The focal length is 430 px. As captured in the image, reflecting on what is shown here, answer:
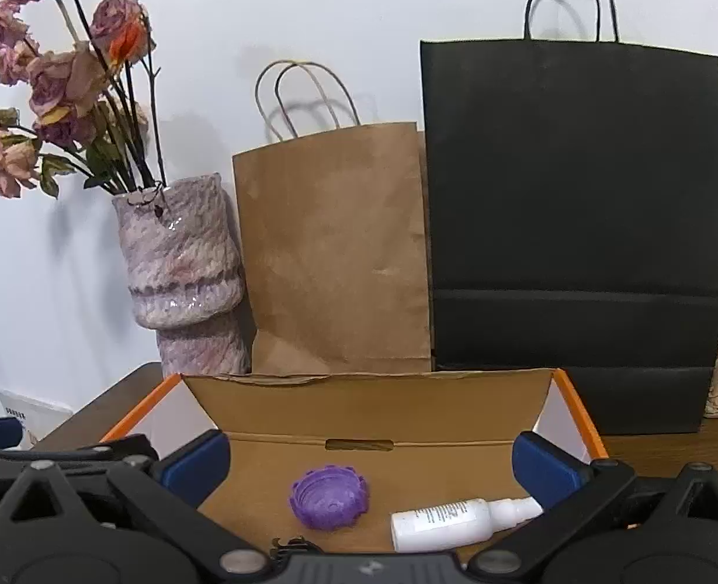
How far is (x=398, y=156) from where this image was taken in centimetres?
37.9

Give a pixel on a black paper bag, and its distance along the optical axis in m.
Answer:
(576,214), 0.295 m

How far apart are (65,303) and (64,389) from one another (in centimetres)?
22.3

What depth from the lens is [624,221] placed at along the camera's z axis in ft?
0.926

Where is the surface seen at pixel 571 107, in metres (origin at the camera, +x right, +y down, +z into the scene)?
(0.156, -0.142, 0.277)

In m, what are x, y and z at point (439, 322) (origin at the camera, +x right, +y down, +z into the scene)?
(0.065, 0.024, 0.349)

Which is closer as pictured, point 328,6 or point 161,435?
point 161,435

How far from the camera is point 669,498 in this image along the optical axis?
6.0 centimetres

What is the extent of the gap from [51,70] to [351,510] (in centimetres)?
42.9

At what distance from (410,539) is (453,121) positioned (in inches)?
11.48

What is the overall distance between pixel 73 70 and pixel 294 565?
410 millimetres

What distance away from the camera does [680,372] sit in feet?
0.948

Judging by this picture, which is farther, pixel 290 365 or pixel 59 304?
pixel 59 304

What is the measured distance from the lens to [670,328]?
0.286 meters

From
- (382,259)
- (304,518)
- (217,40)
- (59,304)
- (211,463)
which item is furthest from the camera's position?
(59,304)

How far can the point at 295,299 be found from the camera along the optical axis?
440 mm

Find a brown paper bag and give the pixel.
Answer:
(337,249)

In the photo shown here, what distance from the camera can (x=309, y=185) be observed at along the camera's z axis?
40.9 centimetres

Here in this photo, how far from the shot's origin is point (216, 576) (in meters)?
0.049
